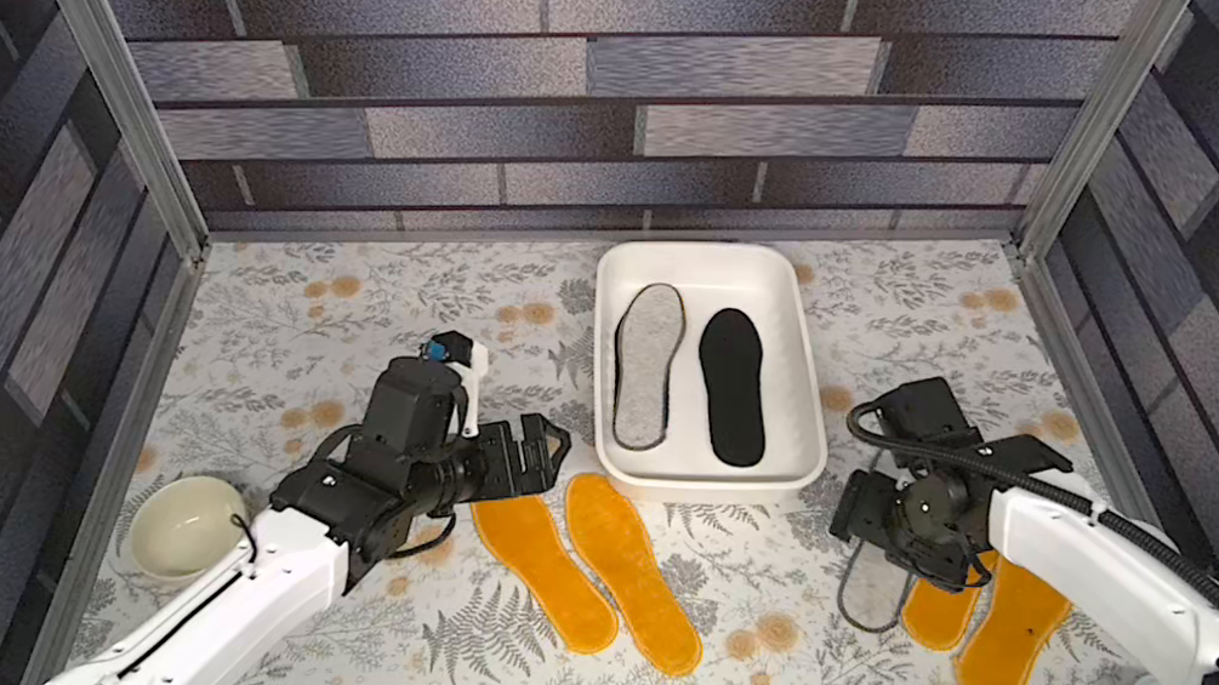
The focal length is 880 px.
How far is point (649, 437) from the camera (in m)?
1.007
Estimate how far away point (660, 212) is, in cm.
125.4
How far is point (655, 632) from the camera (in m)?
0.882
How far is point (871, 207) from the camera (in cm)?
123.7
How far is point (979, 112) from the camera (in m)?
1.125
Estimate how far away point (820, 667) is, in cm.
86.5
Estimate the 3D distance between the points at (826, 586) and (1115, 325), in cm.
53.3
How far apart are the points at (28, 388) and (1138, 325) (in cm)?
124.6
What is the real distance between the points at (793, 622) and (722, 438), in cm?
21.4
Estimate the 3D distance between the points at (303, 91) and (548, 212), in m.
0.367
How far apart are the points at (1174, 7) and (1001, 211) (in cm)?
34.3
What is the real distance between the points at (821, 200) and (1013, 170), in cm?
25.7
